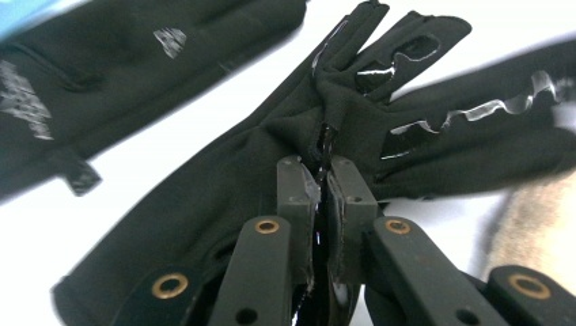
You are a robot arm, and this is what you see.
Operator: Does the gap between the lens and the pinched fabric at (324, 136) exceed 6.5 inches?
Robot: No.
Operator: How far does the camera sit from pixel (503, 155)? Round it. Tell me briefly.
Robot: About 4 inches from the camera.
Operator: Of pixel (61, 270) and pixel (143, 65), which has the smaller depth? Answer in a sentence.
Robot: It's pixel (61, 270).
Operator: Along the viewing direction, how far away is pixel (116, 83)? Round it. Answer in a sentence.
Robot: It's 6 inches away.
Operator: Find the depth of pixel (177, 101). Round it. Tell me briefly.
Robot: Roughly 6 inches from the viewpoint.
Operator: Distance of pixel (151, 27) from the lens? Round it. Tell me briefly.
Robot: 6 inches from the camera.
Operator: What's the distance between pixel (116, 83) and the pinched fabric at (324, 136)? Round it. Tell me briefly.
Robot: About 5 inches apart.
